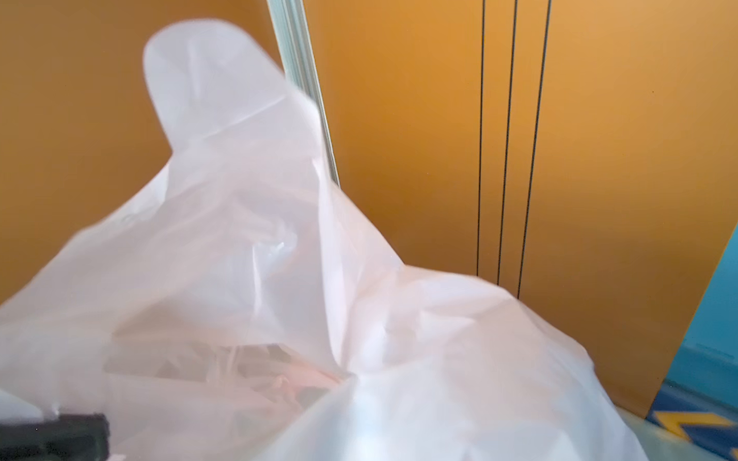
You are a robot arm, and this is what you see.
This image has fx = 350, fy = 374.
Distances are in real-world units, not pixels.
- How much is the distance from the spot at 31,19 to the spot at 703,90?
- 703 millimetres.
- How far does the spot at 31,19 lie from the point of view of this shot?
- 372 millimetres.
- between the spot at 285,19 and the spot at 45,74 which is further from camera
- The spot at 285,19.
